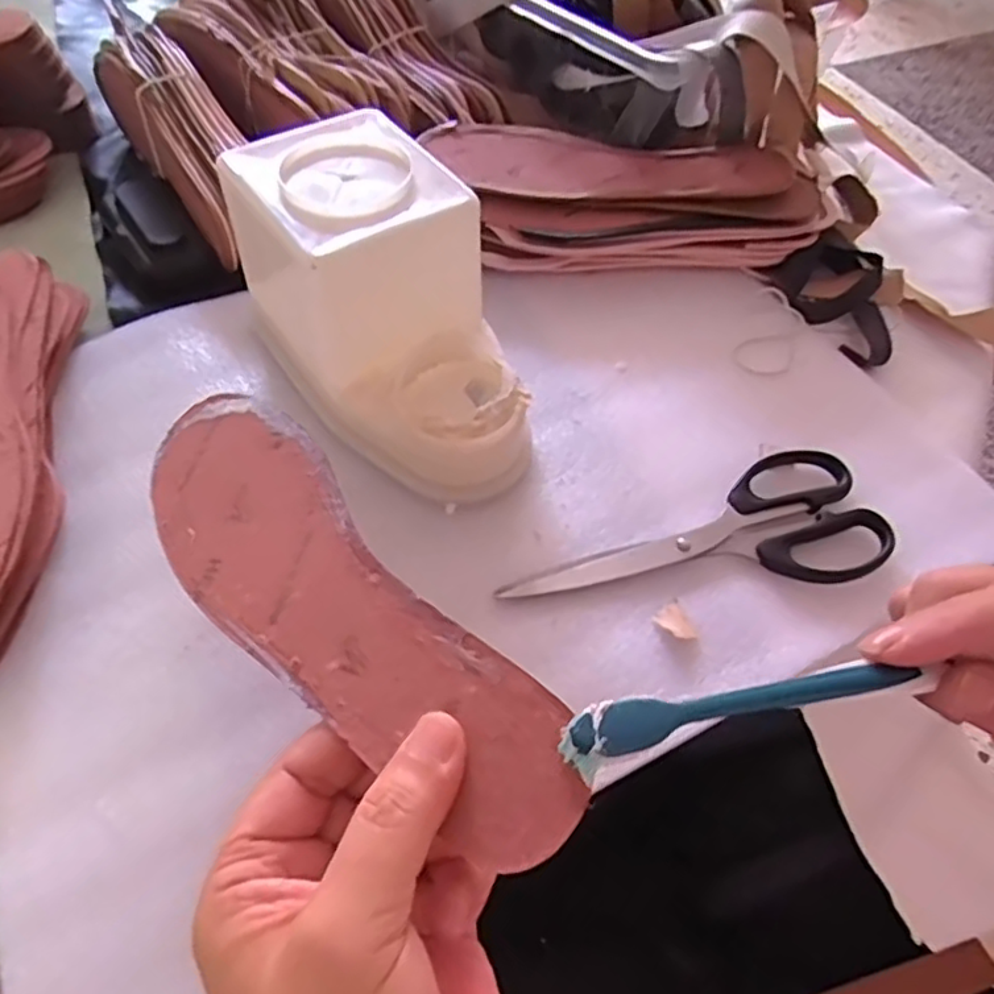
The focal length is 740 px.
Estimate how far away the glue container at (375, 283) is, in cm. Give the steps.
Edges: (347, 113), (448, 503)
Actual size ~ 21.6 cm
Size in the image = sqrt((448 - 347)**2 + (503 - 113)**2) = 403 px
Depth = focal length * actual size / size in the image = 740 * 21.6 / 403 = 39.7 cm
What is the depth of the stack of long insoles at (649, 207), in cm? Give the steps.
Edges: (420, 139), (831, 223)
Actual size ~ 29.3 cm
Size in the image = sqrt((831 - 420)**2 + (223 - 139)**2) = 419 px
Depth = focal length * actual size / size in the image = 740 * 29.3 / 419 = 51.7 cm
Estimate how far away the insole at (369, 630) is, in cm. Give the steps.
Edges: (168, 432), (561, 843)
Actual size ~ 20.0 cm
Size in the image = sqrt((561 - 168)**2 + (843 - 432)**2) = 569 px
Depth = focal length * actual size / size in the image = 740 * 20.0 / 569 = 26.0 cm
